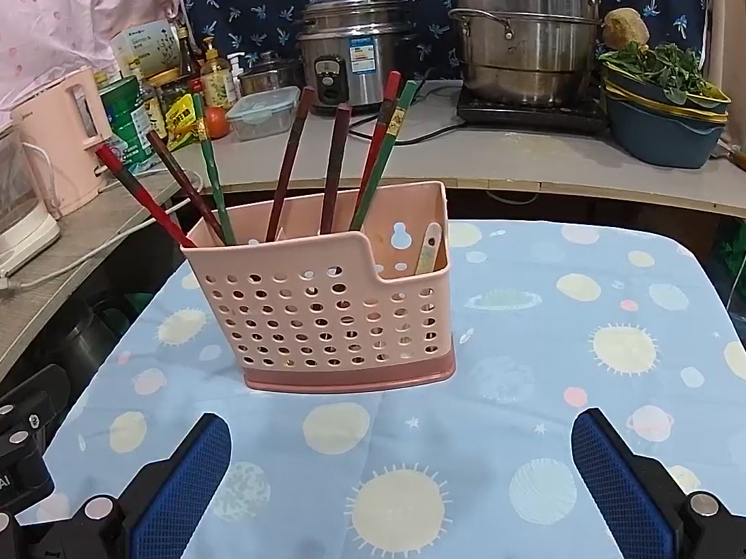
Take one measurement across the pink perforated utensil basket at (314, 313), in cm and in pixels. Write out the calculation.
Physical size ≈ 16.1 cm
Opposite edges: (311, 195), (333, 392)
Apparent size = √((333 − 311)² + (392 − 195)²) = 198 px
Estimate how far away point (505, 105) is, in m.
0.693
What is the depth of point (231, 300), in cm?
29.2
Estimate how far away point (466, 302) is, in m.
0.412
